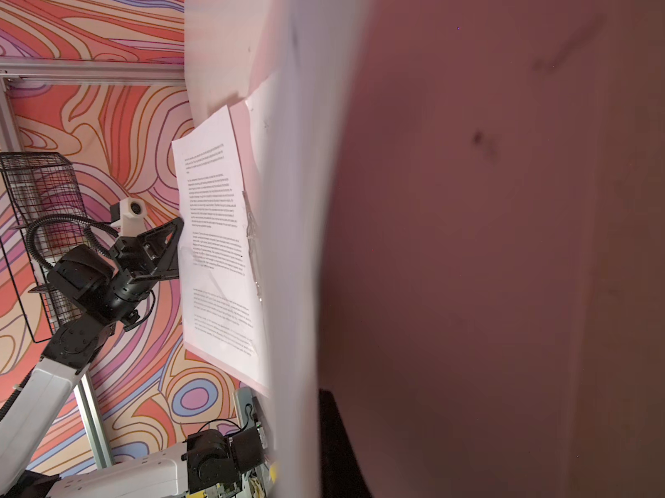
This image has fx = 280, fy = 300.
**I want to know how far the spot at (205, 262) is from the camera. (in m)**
0.380 metres

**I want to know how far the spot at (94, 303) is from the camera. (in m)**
0.419 metres

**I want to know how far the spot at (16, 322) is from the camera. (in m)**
0.575 metres

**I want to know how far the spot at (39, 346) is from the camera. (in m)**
0.596 metres

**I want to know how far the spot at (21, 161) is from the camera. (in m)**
0.540 metres

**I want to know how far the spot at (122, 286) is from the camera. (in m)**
0.419 metres

